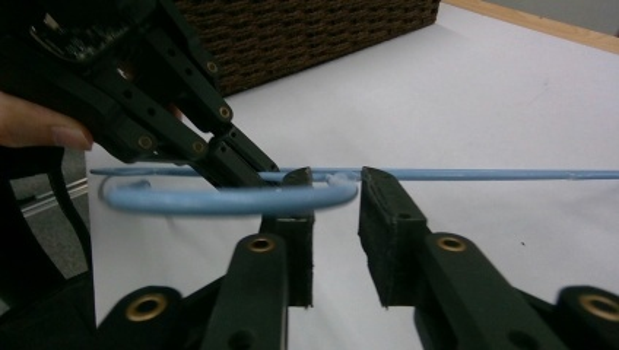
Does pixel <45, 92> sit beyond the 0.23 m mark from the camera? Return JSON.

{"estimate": false}

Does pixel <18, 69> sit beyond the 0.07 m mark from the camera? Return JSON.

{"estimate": true}

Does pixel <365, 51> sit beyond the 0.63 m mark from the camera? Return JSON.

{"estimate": false}

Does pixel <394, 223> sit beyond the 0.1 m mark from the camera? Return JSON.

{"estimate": false}

